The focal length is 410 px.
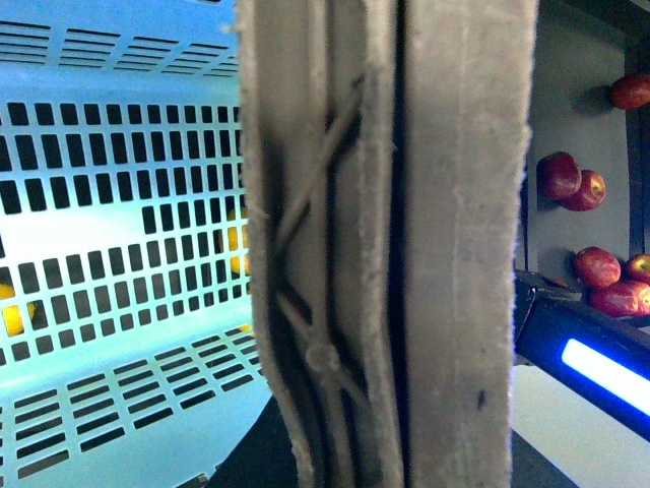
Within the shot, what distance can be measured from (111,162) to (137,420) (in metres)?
0.178

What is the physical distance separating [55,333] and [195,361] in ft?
0.337

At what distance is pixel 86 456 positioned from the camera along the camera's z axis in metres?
0.235

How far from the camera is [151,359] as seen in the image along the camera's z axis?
32.3cm

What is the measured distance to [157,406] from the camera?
0.896 ft

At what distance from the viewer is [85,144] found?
0.917ft

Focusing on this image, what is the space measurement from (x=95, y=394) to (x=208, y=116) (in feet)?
0.727

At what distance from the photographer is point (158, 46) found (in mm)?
214

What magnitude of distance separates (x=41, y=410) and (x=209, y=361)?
0.374 ft

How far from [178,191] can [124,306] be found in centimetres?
10.1

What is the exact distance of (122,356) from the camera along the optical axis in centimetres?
32.2

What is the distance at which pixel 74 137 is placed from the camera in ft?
0.935

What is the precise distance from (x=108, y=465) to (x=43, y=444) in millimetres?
50

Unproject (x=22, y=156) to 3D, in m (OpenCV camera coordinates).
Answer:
(-0.200, -0.062, 0.266)

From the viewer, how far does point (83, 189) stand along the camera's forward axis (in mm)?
281

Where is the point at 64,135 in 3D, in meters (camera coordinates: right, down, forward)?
(-0.177, -0.078, 0.274)

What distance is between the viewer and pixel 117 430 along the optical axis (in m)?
0.256

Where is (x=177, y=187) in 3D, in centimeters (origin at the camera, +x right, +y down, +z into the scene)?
(-11.5, -4.8, 31.5)
